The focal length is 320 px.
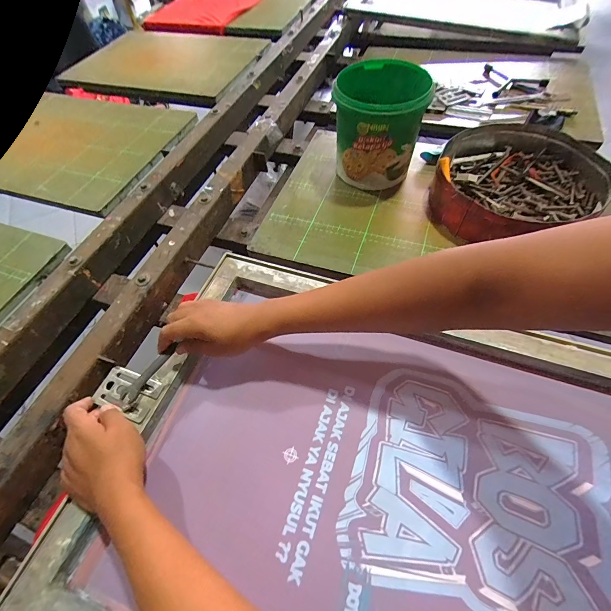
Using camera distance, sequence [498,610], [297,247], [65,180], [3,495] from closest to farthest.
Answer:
[498,610] → [3,495] → [297,247] → [65,180]

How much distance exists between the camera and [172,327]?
38.5 centimetres

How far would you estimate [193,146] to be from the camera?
2.347 ft

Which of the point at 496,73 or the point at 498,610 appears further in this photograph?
the point at 496,73

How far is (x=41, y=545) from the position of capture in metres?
0.333

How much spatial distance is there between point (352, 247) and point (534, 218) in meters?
0.298

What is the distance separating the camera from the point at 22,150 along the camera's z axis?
2.594 ft

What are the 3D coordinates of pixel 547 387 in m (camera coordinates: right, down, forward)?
(0.303, 0.103, 0.407)

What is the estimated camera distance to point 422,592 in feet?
1.027

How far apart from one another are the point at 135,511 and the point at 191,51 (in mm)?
1358

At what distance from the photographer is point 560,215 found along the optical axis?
1.740 ft

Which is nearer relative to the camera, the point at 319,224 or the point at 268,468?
the point at 268,468

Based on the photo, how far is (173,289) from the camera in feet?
1.774

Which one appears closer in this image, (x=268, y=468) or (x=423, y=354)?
(x=268, y=468)

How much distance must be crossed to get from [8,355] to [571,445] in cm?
73.1

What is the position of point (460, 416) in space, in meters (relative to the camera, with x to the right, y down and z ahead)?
(0.189, 0.135, 0.396)

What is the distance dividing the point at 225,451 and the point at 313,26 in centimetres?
130.9

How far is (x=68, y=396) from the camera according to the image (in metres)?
0.405

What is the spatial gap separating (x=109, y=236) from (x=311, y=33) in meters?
1.031

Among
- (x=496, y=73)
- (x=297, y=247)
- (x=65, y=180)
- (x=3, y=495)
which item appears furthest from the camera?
(x=496, y=73)

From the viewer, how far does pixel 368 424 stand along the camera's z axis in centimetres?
39.9

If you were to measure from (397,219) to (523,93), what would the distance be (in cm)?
52.9

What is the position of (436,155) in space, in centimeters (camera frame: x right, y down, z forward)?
(26.5, -30.3, 65.5)
